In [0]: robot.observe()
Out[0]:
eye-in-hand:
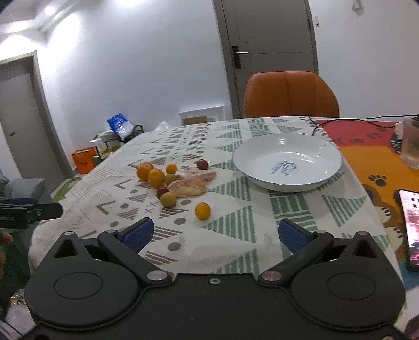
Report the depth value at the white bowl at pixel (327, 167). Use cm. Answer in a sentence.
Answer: In this image, the depth of the white bowl at pixel (327, 167) is roughly 30 cm.
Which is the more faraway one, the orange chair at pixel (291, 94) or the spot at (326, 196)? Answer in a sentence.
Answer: Of the two, the orange chair at pixel (291, 94) and the spot at (326, 196), the farther is the orange chair at pixel (291, 94).
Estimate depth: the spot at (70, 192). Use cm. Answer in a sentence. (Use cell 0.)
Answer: From where the picture was taken, the spot at (70, 192) is about 42 cm away.
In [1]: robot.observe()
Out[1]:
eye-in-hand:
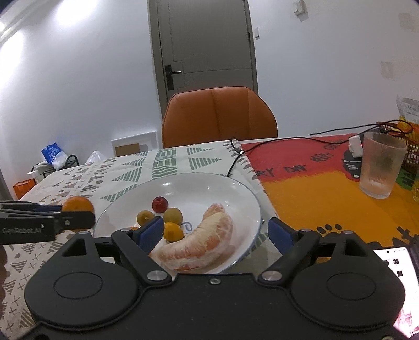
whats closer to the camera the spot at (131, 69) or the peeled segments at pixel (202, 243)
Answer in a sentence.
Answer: Comparing how far the spot at (131, 69) and the peeled segments at pixel (202, 243) are from the camera, the nearer is the peeled segments at pixel (202, 243).
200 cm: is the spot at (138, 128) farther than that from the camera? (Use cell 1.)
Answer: no
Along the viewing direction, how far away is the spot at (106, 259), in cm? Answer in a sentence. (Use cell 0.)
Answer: The estimated depth of the spot at (106, 259) from the camera is 8 cm.
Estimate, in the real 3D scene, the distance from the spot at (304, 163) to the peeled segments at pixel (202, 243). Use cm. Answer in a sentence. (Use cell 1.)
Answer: The 3D distance between the spot at (304, 163) and the peeled segments at pixel (202, 243) comes to 31 cm.
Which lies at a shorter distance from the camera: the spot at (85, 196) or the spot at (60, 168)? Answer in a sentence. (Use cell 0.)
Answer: The spot at (85, 196) and the spot at (60, 168) differ in depth, and the closer of them is the spot at (85, 196).
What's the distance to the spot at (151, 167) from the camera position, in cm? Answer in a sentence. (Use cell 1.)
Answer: The spot at (151, 167) lies at roughly 43 cm from the camera.
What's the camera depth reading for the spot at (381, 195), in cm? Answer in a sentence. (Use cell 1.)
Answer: The distance between the lens and the spot at (381, 195) is 24 cm.
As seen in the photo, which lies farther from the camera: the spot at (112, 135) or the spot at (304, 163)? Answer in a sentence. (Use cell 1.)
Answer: Between the spot at (112, 135) and the spot at (304, 163), the object deeper in the scene is the spot at (112, 135).
